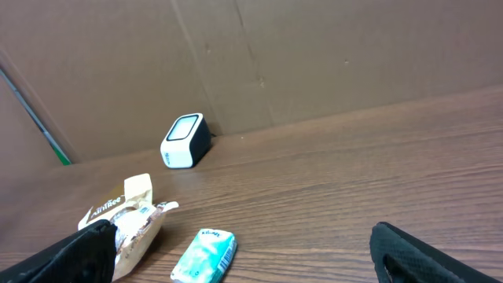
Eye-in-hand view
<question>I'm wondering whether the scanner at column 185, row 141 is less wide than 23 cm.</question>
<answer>yes</answer>
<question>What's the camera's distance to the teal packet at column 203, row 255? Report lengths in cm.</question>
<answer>roughly 30.3 cm</answer>
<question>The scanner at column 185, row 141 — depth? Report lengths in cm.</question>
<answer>roughly 57.7 cm</answer>
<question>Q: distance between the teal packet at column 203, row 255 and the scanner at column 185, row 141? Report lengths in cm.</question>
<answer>roughly 31.8 cm</answer>
